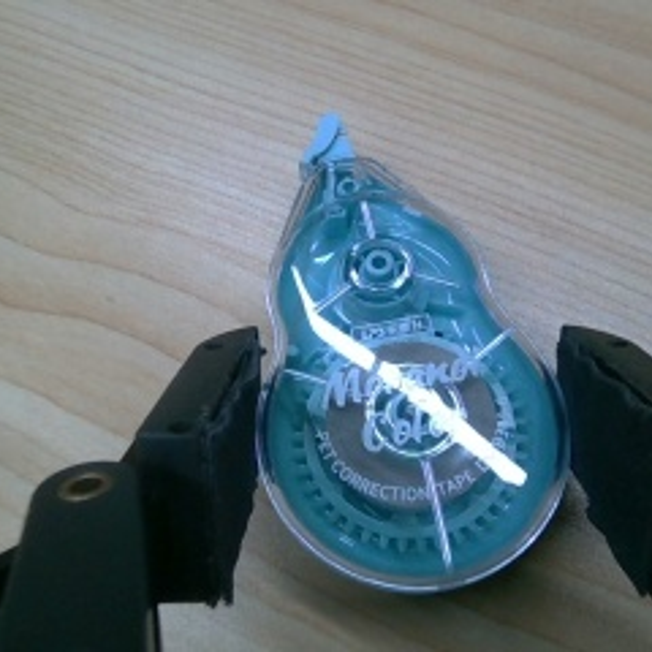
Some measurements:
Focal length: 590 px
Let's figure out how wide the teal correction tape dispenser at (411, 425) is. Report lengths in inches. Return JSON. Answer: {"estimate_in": 1.5}
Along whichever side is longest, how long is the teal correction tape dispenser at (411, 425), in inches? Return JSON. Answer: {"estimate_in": 2.2}
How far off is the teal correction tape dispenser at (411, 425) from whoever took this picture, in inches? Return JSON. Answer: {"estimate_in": 3.0}
